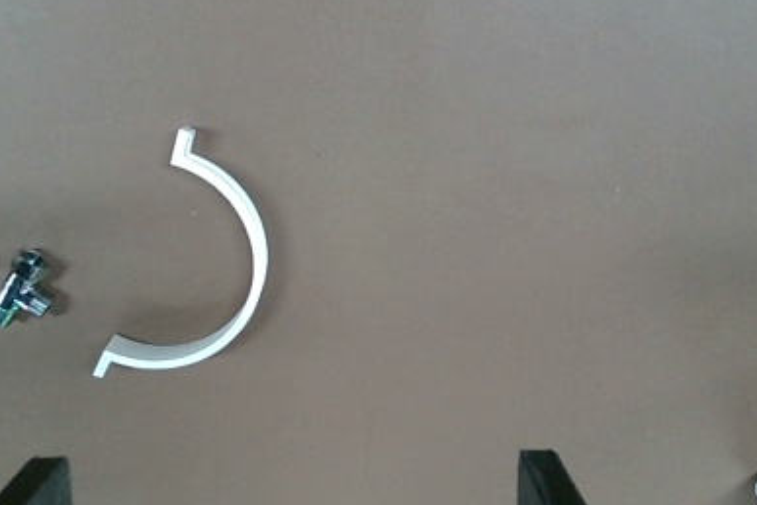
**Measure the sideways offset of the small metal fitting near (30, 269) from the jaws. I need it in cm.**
left 22.1 centimetres

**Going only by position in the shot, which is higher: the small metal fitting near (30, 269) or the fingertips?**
the small metal fitting near (30, 269)

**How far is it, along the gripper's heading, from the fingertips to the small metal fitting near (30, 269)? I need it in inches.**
about 15.2 inches

